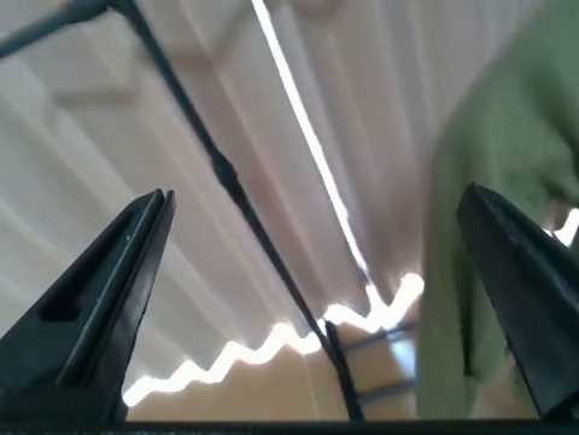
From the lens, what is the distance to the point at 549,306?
0.369 feet

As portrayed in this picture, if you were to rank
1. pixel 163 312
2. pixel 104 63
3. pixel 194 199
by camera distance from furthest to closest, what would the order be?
1. pixel 163 312
2. pixel 194 199
3. pixel 104 63

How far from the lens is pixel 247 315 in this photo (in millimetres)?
1233

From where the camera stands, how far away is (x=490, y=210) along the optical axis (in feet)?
0.479

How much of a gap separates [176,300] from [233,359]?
0.360 meters

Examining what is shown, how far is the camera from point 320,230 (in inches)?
41.30

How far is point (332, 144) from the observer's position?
0.849 meters

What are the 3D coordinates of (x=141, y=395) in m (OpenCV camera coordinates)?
(-0.531, 0.639, 1.417)

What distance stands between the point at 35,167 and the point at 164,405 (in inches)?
37.11

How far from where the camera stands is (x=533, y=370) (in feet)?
0.397

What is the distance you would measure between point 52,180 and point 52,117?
0.174 meters

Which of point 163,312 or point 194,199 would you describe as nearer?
point 194,199

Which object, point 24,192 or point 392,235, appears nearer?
point 24,192

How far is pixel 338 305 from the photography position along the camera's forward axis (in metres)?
1.320

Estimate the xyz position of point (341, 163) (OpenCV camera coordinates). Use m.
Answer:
(0.117, -0.121, 0.892)

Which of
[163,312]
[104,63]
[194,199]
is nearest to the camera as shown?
[104,63]

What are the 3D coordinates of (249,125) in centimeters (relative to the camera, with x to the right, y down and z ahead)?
(-8.7, -19.8, 85.0)

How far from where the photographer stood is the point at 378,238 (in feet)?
3.620

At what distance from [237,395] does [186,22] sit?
110.1cm

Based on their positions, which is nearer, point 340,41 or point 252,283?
point 340,41

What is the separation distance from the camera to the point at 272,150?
887 millimetres

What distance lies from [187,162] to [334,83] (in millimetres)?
349

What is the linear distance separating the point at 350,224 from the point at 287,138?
11.67 inches
